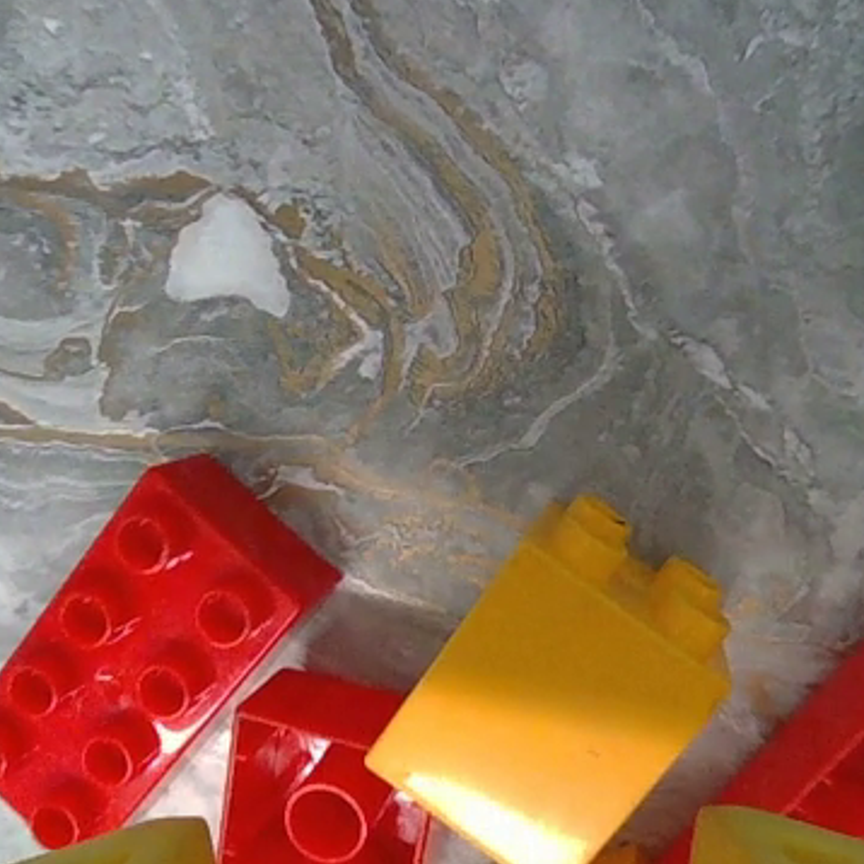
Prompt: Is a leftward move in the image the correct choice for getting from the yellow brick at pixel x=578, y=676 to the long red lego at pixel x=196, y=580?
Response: Yes

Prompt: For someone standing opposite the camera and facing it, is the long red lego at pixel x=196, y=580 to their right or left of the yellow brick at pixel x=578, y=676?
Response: Right

